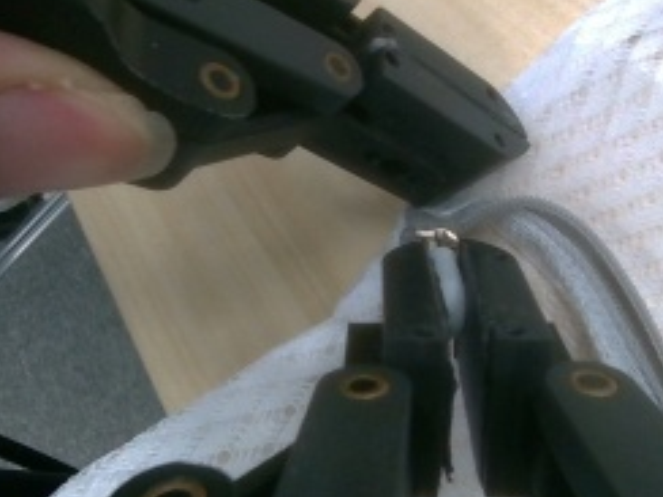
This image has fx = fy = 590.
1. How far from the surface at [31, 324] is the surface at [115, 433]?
311 mm
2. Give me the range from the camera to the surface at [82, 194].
188 mm
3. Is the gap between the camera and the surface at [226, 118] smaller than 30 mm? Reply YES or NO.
NO
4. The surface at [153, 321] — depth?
162 mm
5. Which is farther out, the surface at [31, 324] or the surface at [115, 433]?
the surface at [31, 324]
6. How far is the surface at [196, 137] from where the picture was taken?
72 mm
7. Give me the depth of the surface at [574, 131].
118 mm
